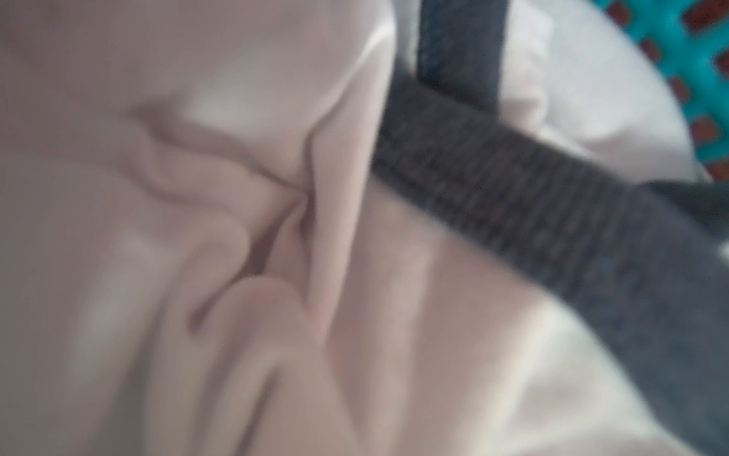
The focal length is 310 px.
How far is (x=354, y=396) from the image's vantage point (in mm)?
90

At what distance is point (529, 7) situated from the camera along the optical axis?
0.085m

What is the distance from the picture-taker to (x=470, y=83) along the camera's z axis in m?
0.076

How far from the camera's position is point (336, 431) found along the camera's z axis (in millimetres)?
73

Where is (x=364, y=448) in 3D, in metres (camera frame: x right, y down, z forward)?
(0.000, 0.058, 0.085)

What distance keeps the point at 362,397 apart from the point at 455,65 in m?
0.087

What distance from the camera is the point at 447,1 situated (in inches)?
2.92

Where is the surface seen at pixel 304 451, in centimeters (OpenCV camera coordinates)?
(-1.3, 4.6, 6.6)

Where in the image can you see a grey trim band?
(512, 165)

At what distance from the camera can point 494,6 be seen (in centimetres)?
7.6

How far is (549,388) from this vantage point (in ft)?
0.235

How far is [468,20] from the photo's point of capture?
75 millimetres

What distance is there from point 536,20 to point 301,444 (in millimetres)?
115
